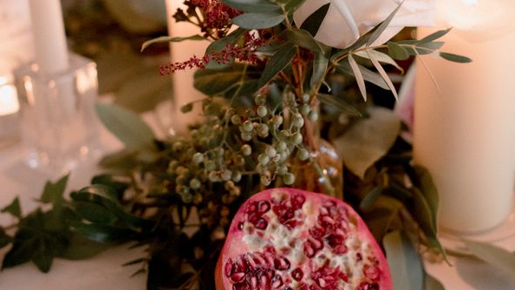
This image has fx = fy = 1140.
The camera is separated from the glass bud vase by 59.8 cm.
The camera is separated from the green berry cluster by 57.5 cm.
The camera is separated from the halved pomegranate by 55.7 cm.
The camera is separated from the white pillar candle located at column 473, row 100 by 60.7 cm.
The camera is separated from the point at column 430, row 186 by 62.3 cm.
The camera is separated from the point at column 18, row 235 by 63.0 cm.
